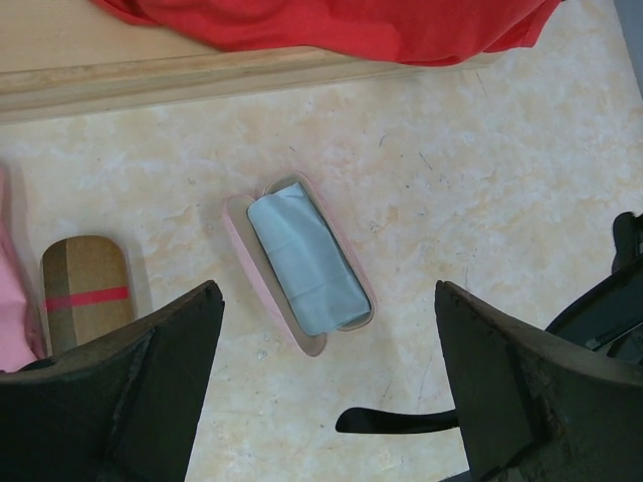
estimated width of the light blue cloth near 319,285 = 65 millimetres.
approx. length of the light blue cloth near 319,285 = 139 millimetres.
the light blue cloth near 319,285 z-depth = 375 millimetres.
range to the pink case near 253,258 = 334 millimetres.
